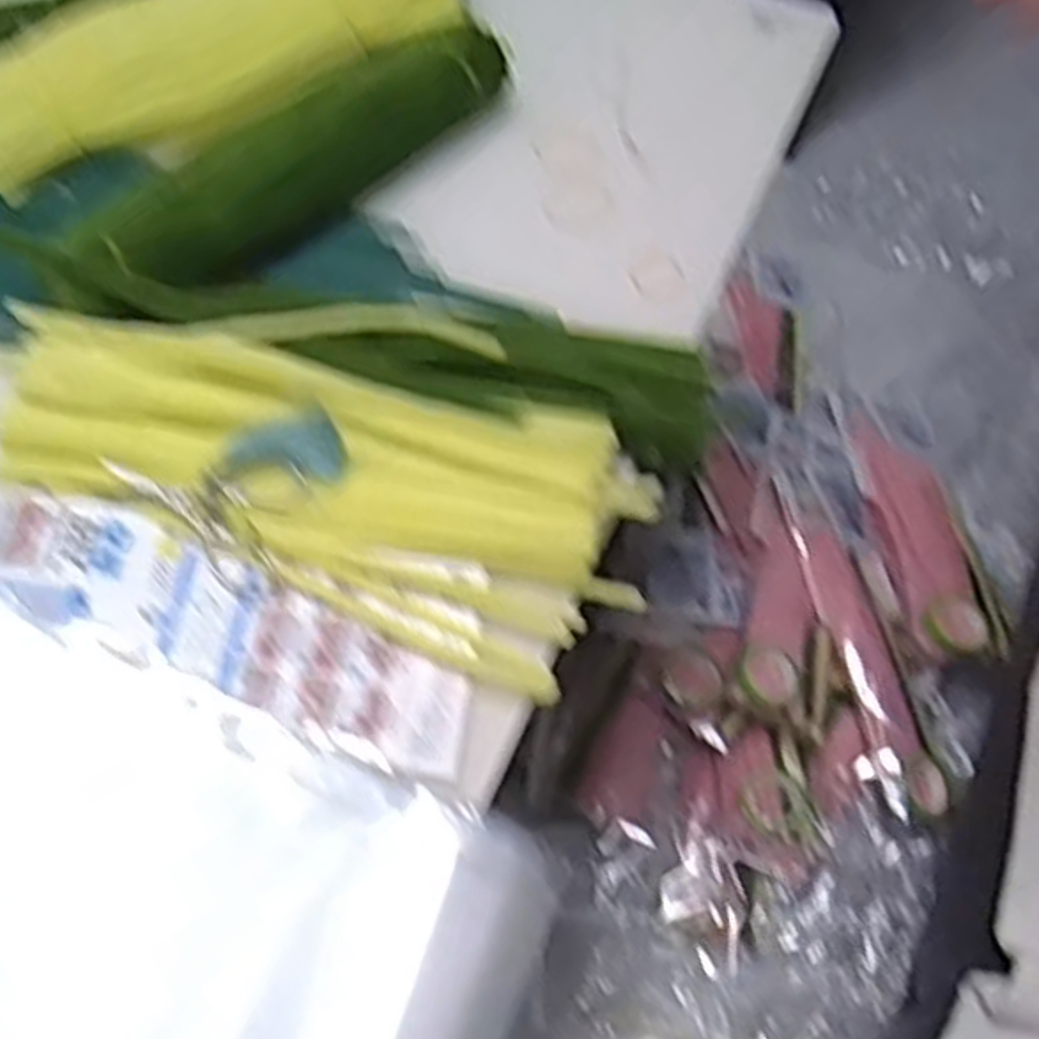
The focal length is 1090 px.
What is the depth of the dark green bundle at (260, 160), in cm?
61.5
